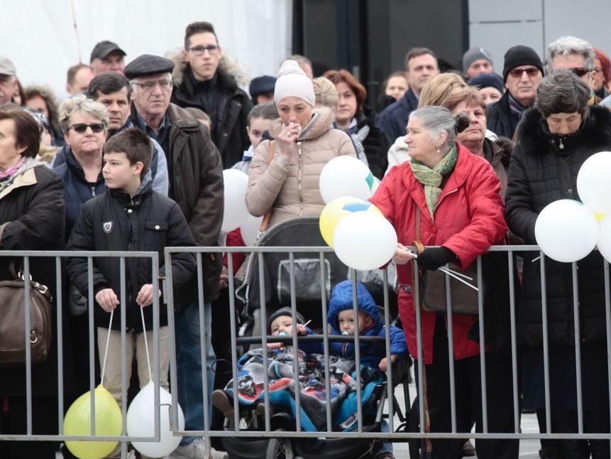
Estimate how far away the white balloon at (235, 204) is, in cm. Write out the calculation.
Edges: (232, 168), (230, 232)
Physical size ~ 38.1 cm
Apparent size = sqrt((232 - 230)**2 + (232 - 168)**2) = 64 px
Focal length ~ 2940 px
Distance from the camera = focal length * physical size / apparent size = 2940 * 38.1 / 64 = 1750.2 cm
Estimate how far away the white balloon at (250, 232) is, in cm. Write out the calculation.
Edges: (250, 214), (250, 245)
Physical size ~ 19.1 cm
Apparent size = 245 - 214 = 31 px
Distance from the camera = focal length * physical size / apparent size = 2940 * 19.1 / 31 = 1811.4 cm
